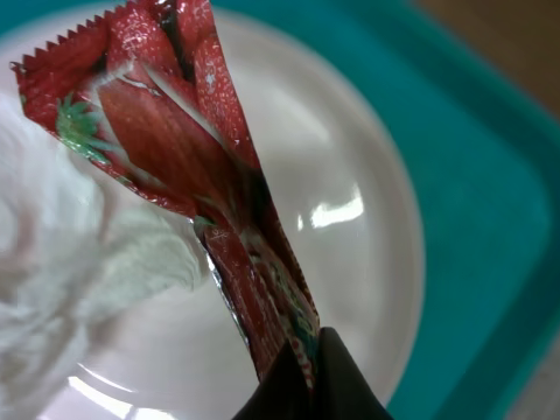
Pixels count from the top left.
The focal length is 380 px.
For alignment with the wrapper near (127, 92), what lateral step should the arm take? 5 cm to the left.
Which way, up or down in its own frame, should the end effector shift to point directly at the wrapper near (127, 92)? Up.
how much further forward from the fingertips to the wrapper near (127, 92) 3 cm.
